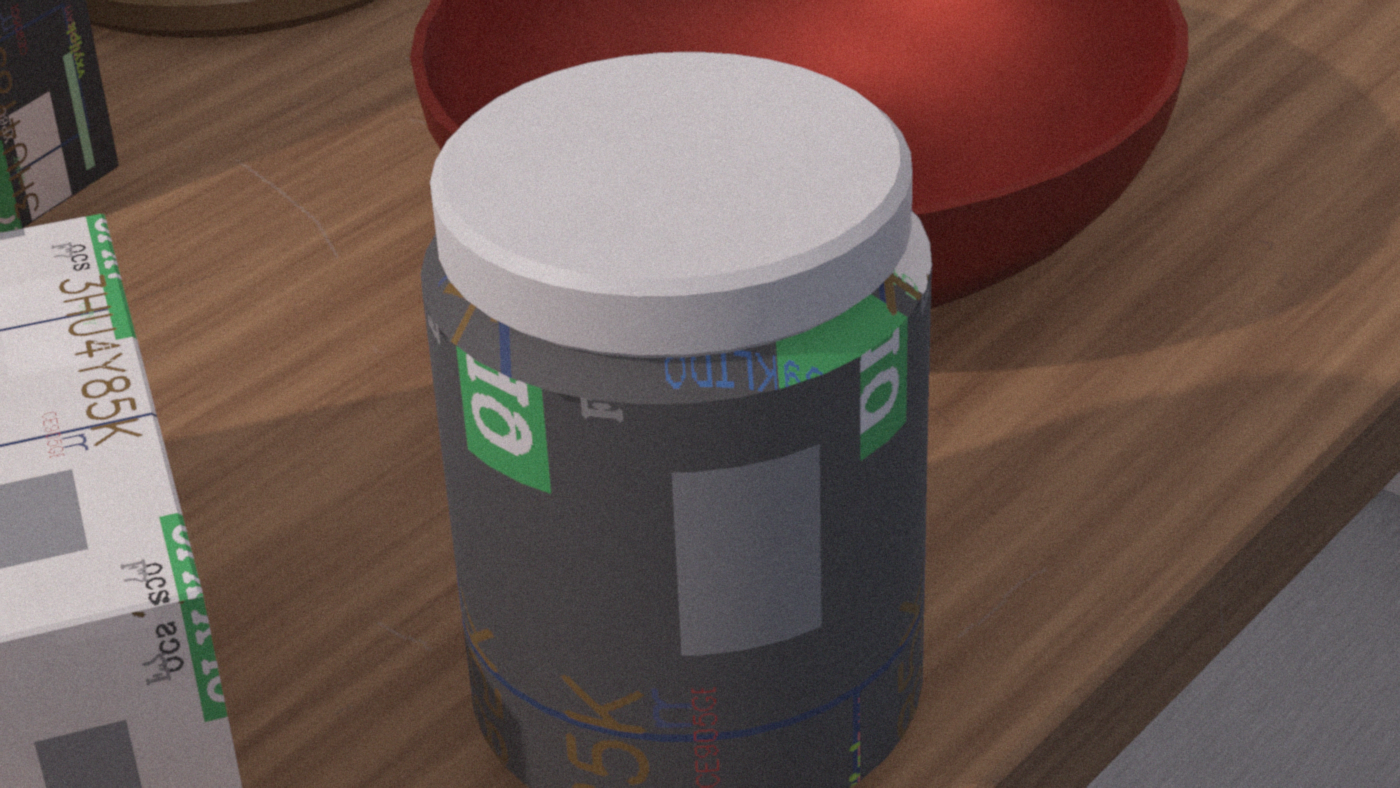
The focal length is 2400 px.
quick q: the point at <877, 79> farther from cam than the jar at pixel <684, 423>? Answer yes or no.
yes
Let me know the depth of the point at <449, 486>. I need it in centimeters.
around 42.6 cm
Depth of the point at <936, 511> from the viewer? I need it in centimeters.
around 51.8 cm
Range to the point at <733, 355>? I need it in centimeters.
around 38.1 cm
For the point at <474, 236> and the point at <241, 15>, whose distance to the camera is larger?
the point at <241, 15>
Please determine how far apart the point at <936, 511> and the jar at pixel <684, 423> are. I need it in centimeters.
around 14.8 cm
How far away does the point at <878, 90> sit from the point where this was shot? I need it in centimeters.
around 65.7 cm
